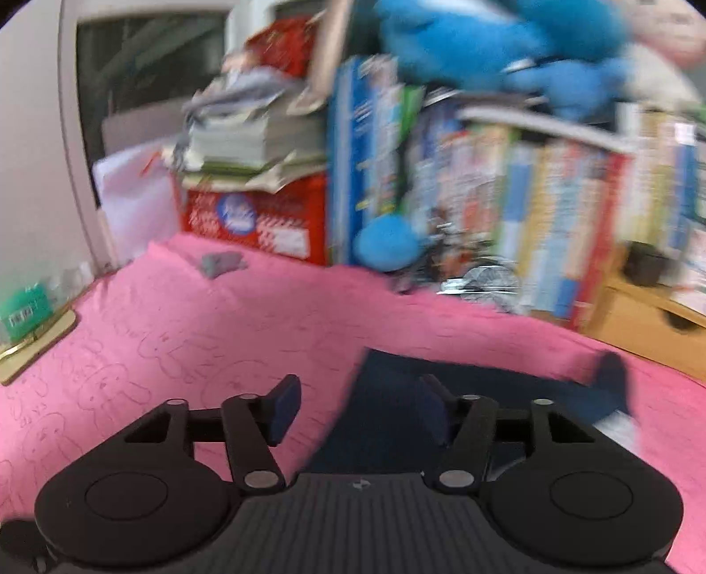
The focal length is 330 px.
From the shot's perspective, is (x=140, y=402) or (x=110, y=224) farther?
(x=110, y=224)

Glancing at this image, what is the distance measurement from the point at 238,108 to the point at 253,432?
1.429ft

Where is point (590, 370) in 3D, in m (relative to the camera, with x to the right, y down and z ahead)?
(0.254, 0.086, 0.282)

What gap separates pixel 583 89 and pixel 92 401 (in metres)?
0.610

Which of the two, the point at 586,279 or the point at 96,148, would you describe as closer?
the point at 586,279

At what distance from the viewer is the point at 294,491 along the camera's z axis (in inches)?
2.01

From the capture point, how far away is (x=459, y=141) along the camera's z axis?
1.142 ft

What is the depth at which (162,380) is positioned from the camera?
280 mm

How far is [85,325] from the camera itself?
1.132 ft

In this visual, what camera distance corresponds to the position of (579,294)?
31.8 centimetres

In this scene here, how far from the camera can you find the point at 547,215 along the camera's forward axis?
0.335 meters

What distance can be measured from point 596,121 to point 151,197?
74.3cm

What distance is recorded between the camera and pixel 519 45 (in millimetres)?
261

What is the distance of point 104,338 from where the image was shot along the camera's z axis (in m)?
0.325

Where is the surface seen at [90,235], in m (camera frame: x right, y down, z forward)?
(-0.492, -0.105, 0.473)

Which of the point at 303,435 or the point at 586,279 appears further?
the point at 586,279

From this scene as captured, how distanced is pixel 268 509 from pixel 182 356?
0.312 meters
